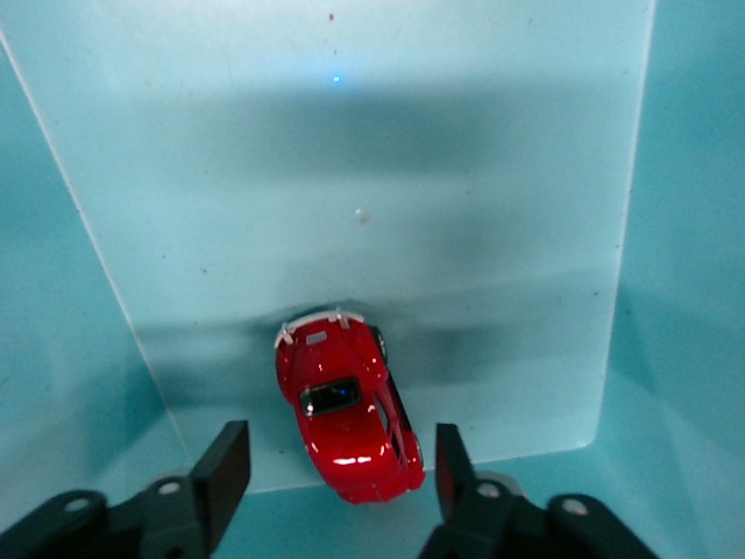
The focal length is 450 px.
how far the car at (334, 379) from gripper fingers
Use centimeters. Tell me briefly.
The Euclidean distance from the gripper fingertips to the car at (334, 379) is 2.7 cm.
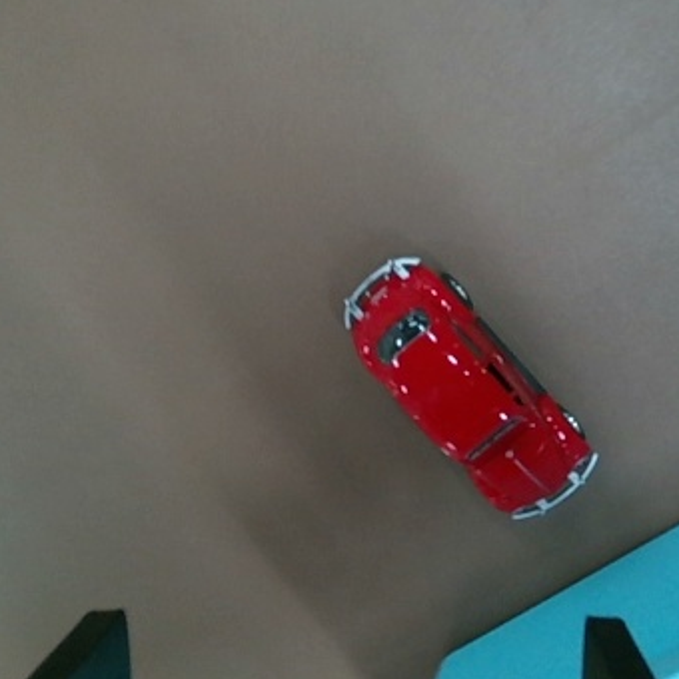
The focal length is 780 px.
how far the car at (420, 336) from gripper fingers
Use centimeters. Tell me briefly.
The Euclidean distance from the gripper fingertips to the car at (420, 336) is 14.1 cm.
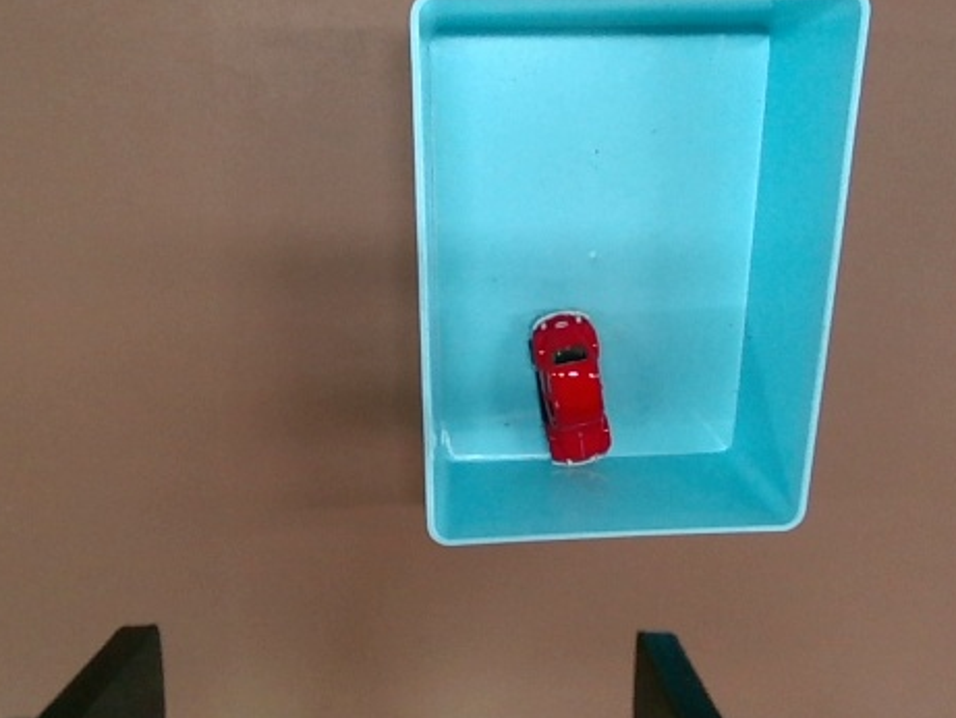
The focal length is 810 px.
how far the car at (567, 351) from gripper fingers
Use centimeters. Tell me briefly.
The Euclidean distance from the gripper fingertips to the car at (567, 351) is 39.3 cm.
